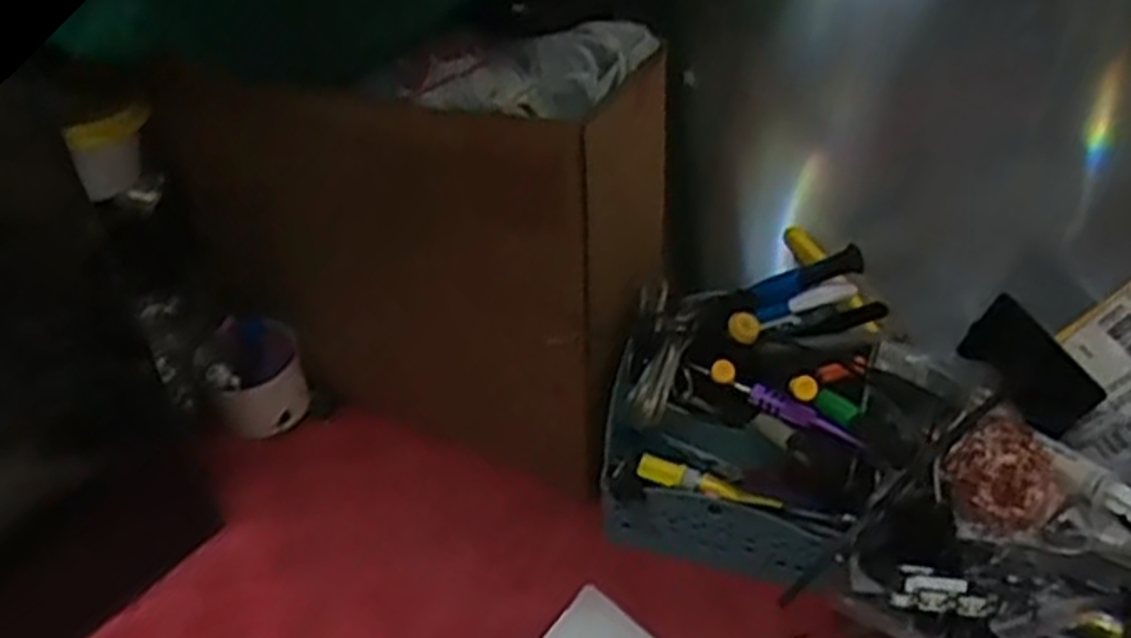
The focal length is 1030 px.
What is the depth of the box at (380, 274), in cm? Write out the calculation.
Edges: (154, 128), (666, 131)
Real span ~ 30.7 cm
Span in the image = sqrt((666 - 154)**2 + (131 - 128)**2) = 512 px
Distance = focal length * real span / span in the image = 1030 * 30.7 / 512 = 61.8 cm
